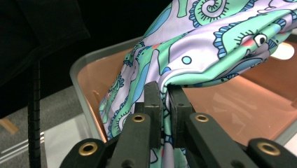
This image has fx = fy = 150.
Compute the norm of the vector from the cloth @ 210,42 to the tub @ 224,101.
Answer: 167 mm
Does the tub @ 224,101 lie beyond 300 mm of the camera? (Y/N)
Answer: N
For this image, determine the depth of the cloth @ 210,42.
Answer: 93 mm
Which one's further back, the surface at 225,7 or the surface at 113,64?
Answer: The surface at 113,64
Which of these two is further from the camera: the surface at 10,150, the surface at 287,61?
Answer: The surface at 10,150
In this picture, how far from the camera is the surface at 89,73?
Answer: 199 mm
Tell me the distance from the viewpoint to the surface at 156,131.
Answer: 78 mm
